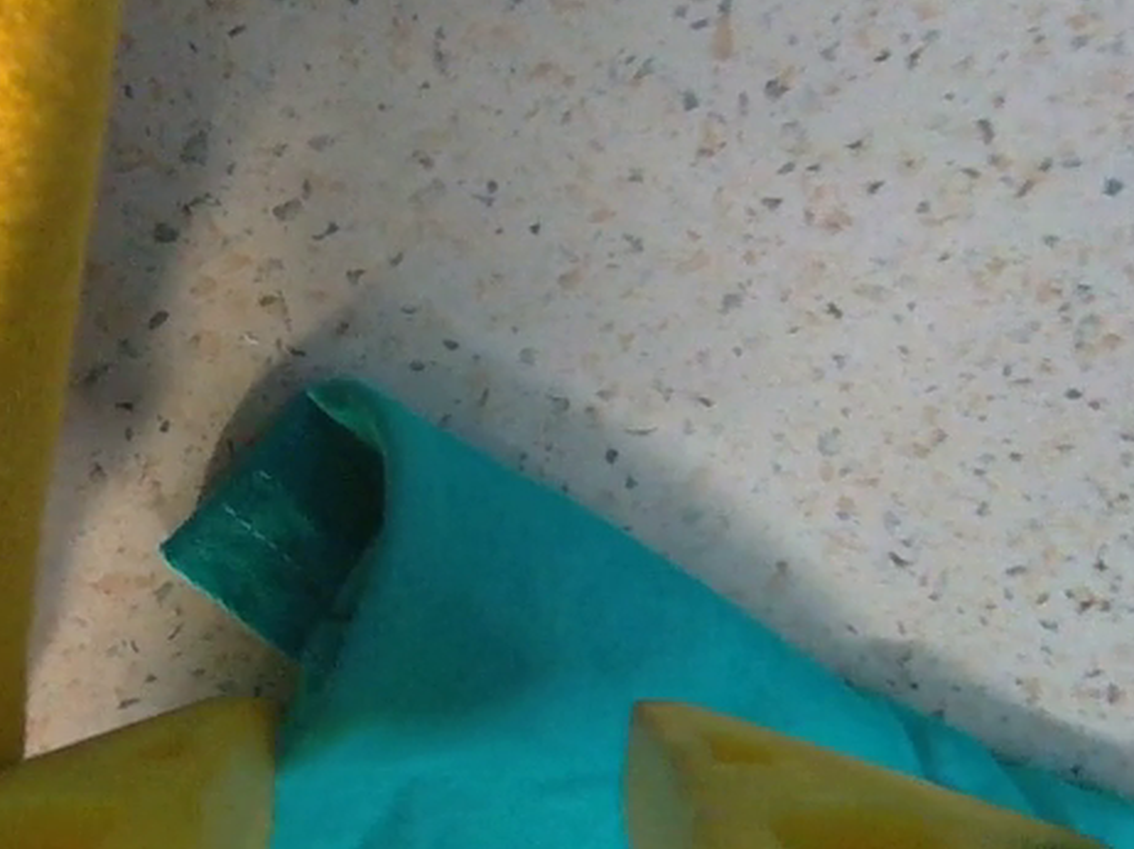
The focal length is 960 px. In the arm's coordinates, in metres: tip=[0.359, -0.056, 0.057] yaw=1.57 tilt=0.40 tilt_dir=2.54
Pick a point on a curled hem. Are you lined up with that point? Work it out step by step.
Curled hem: at (273, 526)
Spot straight below the gripper: (420, 698)
Error right in the image ~ -0.014 m
Error up in the image ~ 0.013 m
Image right, in the arm's axes = (cos(yaw), sin(yaw)) = (cos(1.57), sin(1.57)) = (0.001, 1.000)
Image up, in the arm's axes = (-sin(yaw), cos(yaw)) = (-1.000, 0.001)
Move = error right * image right + error up * image up = -0.014 * (0.001, 1.000) + 0.013 * (-1.000, 0.001) = (-0.013, -0.014) m
New position = tip + move = (0.359, -0.056) + (-0.013, -0.014) = (0.346, -0.070) m
Distance to move = sqrt((-0.013)**2 + (-0.014)**2) = 0.019 m
Lined up (within 0.02 m)? 0.019 < 0.02, so yes
